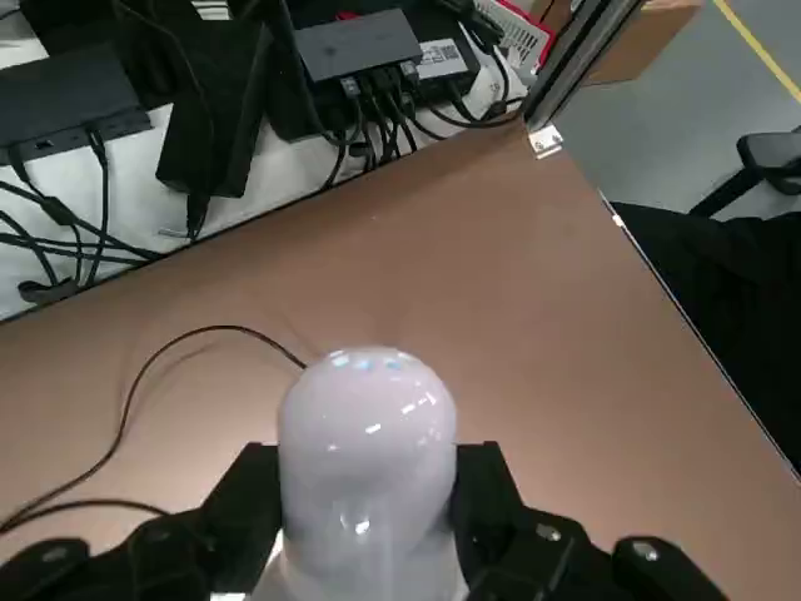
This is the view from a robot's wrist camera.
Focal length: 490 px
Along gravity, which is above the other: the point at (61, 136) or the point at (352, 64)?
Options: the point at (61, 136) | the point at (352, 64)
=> the point at (352, 64)
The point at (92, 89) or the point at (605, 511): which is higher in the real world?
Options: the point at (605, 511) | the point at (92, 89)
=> the point at (92, 89)
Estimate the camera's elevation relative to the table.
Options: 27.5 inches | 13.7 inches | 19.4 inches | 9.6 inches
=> 19.4 inches
